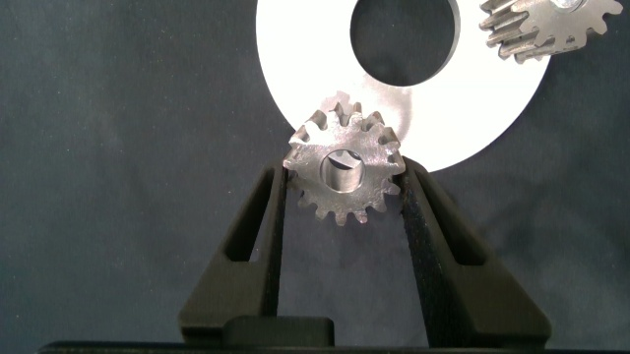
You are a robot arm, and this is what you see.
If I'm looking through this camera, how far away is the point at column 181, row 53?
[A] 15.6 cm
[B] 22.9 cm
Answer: A
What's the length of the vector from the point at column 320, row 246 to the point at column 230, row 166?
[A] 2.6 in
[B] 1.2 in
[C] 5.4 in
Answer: A
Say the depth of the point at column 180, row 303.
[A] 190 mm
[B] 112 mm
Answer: A
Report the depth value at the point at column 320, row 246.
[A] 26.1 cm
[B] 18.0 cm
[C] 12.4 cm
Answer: B
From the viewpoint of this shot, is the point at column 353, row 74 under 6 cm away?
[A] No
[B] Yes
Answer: A
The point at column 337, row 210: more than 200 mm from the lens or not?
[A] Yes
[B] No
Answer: B
